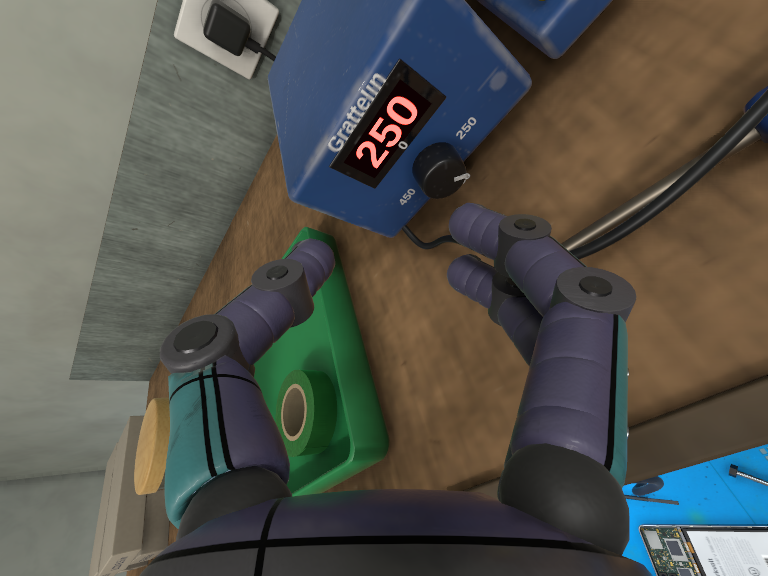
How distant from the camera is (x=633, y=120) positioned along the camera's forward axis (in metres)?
0.143

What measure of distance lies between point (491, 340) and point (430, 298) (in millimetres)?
49

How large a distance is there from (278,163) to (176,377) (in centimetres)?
45.9

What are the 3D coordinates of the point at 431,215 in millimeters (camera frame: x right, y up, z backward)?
(30, 46, -223)

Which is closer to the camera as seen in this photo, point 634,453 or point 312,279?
point 312,279

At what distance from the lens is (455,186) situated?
7.24 inches

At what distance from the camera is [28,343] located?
2.565 ft

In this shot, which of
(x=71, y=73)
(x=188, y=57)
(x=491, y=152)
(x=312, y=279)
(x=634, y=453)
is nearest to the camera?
(x=312, y=279)

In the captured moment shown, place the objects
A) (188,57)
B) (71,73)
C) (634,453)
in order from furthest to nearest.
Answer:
(71,73), (188,57), (634,453)

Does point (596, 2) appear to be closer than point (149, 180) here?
Yes

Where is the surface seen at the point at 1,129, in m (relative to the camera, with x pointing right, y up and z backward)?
(-0.501, 0.208, -0.457)

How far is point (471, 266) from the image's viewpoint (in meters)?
0.091

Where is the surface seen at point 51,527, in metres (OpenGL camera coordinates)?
(-1.268, -0.913, -1.330)

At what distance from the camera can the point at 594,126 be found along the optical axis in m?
0.154

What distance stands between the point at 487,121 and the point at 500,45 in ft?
0.109

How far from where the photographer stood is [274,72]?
0.810 ft

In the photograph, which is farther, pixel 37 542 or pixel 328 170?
pixel 37 542

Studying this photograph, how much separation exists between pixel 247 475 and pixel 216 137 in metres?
0.535

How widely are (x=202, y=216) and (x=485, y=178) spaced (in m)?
0.521

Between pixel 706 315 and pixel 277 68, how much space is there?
0.274 meters

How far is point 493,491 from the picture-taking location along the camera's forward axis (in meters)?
0.151

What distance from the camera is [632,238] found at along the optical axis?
13.5 centimetres

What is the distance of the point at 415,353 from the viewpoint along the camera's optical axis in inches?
8.30
